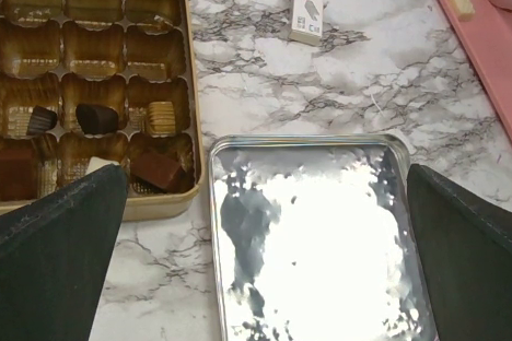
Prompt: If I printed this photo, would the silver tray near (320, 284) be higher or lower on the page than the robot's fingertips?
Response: lower

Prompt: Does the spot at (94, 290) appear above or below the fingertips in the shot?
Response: below

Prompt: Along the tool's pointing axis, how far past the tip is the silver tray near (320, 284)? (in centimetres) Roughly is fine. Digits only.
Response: 5

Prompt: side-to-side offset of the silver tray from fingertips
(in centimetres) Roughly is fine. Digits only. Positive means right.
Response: 3

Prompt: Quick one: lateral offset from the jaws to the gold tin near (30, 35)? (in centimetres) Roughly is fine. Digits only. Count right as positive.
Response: -18

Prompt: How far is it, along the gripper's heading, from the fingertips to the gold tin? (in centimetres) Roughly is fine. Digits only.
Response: 18

